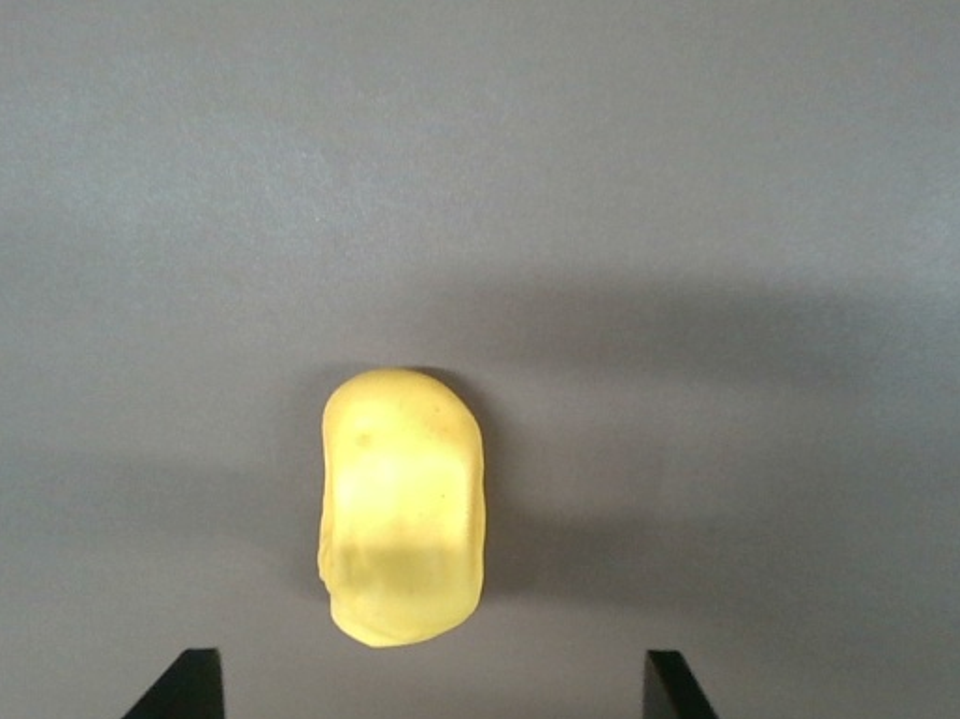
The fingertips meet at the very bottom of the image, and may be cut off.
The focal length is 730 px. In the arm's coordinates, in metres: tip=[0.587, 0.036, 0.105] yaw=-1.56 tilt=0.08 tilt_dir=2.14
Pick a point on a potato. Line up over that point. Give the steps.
Potato: pixel (402, 507)
Going straight down, the gripper lands at: (458, 608)
Gap right in the picture ≈ -0.015 m
Gap up in the picture ≈ 0.033 m
Picture right, in the arm's axes = (cos(yaw), sin(yaw)) = (cos(-1.56), sin(-1.56)) = (0.011, -1.000)
Picture up, in the arm's axes = (-sin(yaw), cos(yaw)) = (1.000, 0.011)
Move = gap right × picture right + gap up × picture up = -0.015 × (0.011, -1.000) + 0.033 × (1.000, 0.011) = (0.033, 0.015) m
New position = tip + move = (0.587, 0.036) + (0.033, 0.015) = (0.620, 0.051) m
Length of the move = √(0.033² + 0.015²) = 0.036 m
Lined up already (within 0.02 m)? 0.036 ≥ 0.02, so no
